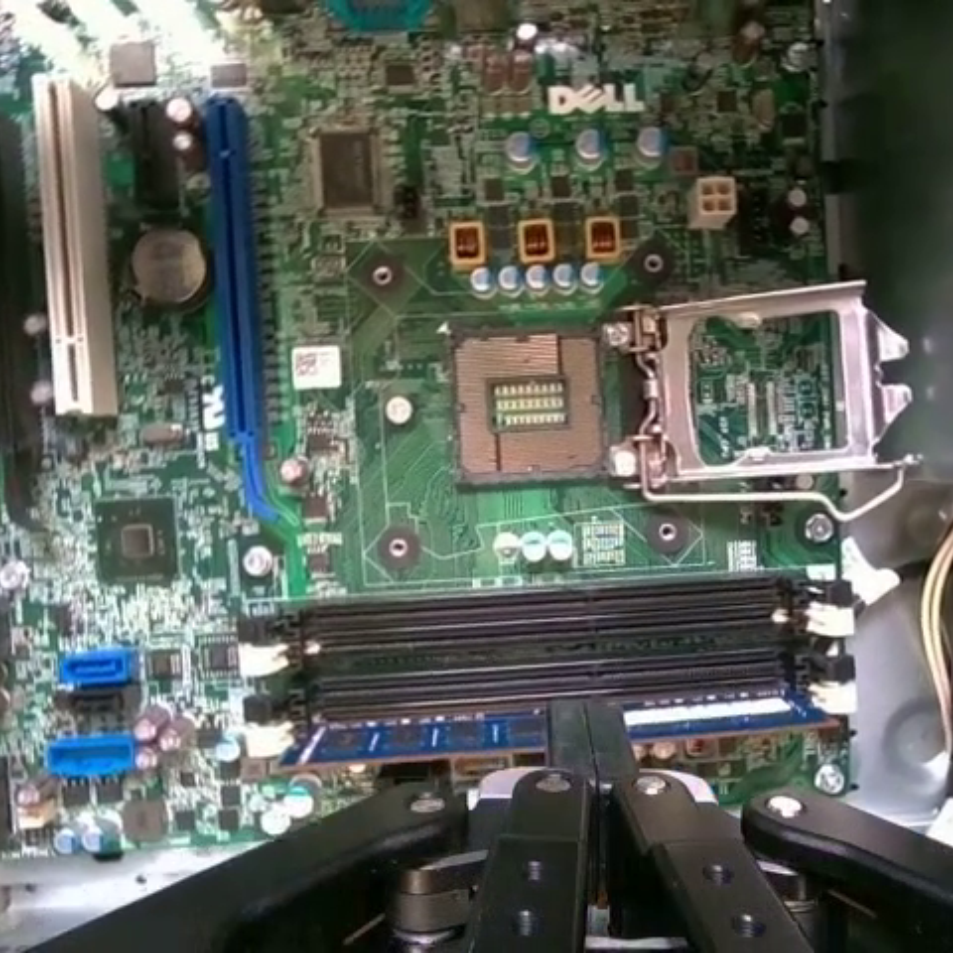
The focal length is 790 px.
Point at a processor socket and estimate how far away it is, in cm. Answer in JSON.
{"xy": [525, 409], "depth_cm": 21.8}
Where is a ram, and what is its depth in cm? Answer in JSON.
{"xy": [489, 735], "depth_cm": 19.9}
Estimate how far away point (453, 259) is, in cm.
20.9
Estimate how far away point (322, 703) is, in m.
0.213
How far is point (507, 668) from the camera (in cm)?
21.5
